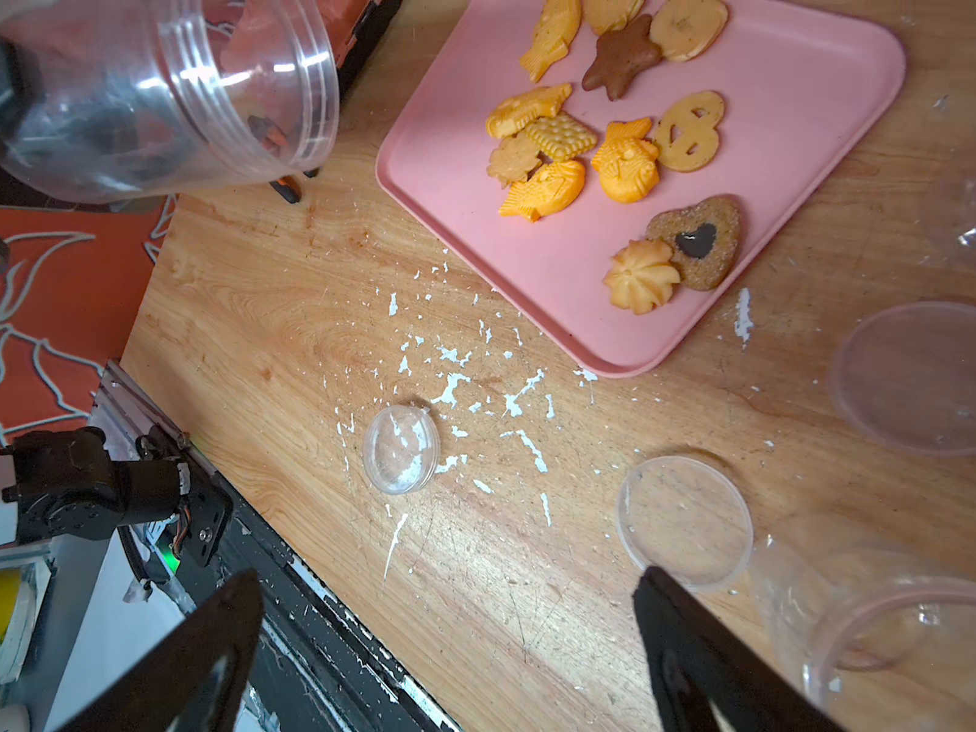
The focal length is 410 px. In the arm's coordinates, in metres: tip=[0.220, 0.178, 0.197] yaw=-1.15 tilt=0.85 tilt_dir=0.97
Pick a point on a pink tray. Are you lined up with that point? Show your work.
Pink tray: at (509, 266)
Where the gripper would land, going straight down: (608, 513)
Error right in the image: about -0.057 m
Error up in the image: about 0.162 m
Image right, in the arm's axes = (cos(yaw), sin(yaw)) = (cos(-1.15), sin(-1.15)) = (0.408, -0.913)
Image up, in the arm's axes = (-sin(yaw), cos(yaw)) = (0.913, 0.408)
Move = error right * image right + error up * image up = -0.057 * (0.408, -0.913) + 0.162 * (0.913, 0.408) = (0.125, 0.118) m
New position = tip + move = (0.220, 0.178) + (0.125, 0.118) = (0.345, 0.296) m
Length of the move = sqrt(0.125^2 + 0.118^2) = 0.172 m
Lined up (within 0.02 m)? 0.172 >= 0.02, so no
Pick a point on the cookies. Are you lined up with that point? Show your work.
Cookies: at (605, 146)
Where the gripper would land, going straight down: (608, 513)
Error right in the image: about 0.019 m
Error up in the image: about 0.222 m
Image right, in the arm's axes = (cos(yaw), sin(yaw)) = (cos(-1.15), sin(-1.15)) = (0.408, -0.913)
Image up, in the arm's axes = (-sin(yaw), cos(yaw)) = (0.913, 0.408)
Move = error right * image right + error up * image up = 0.019 * (0.408, -0.913) + 0.222 * (0.913, 0.408) = (0.210, 0.073) m
New position = tip + move = (0.220, 0.178) + (0.210, 0.073) = (0.430, 0.251) m
Length of the move = sqrt(0.210^2 + 0.073^2) = 0.222 m
Lined up (within 0.02 m)? 0.222 >= 0.02, so no
